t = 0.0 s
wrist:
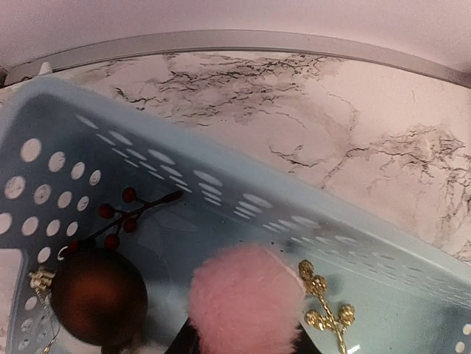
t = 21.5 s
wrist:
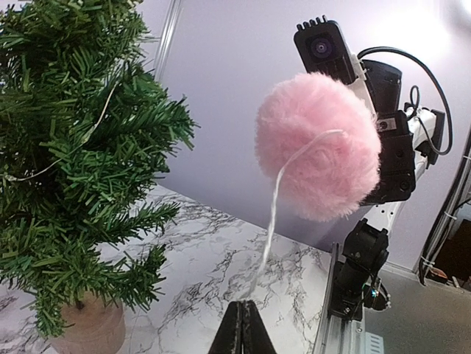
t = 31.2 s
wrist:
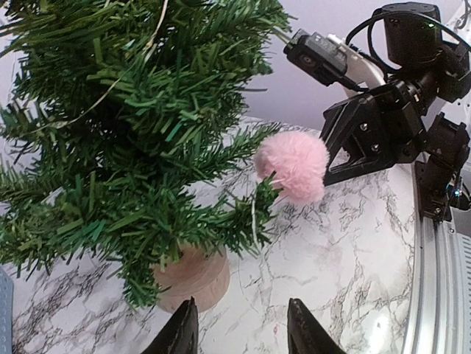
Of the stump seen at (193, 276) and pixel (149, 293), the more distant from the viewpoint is the stump seen at (193, 276).
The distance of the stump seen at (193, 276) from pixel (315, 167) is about 16.3 cm.
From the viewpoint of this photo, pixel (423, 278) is 25.9 cm away.
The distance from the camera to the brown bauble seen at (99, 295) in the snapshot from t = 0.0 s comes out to 8.7 cm.
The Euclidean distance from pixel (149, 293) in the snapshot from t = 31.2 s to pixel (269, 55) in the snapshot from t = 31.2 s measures 71.0 cm.
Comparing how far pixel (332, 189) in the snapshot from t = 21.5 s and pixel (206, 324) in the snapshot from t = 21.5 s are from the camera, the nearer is pixel (332, 189) in the snapshot from t = 21.5 s.
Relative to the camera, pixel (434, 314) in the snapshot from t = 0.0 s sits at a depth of 12.9 cm.
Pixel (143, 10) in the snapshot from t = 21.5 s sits 63.8 cm from the camera.
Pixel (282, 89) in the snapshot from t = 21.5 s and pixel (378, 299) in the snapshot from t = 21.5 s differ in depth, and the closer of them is pixel (282, 89) in the snapshot from t = 21.5 s.
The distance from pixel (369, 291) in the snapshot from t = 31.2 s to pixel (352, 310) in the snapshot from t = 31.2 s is 3.6 cm.
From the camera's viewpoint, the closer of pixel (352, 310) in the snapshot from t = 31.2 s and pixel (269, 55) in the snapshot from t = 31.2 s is pixel (352, 310) in the snapshot from t = 31.2 s.
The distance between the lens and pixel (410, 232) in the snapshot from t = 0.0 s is 14.2 cm.
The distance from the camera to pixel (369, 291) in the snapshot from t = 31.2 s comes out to 25.8 cm.
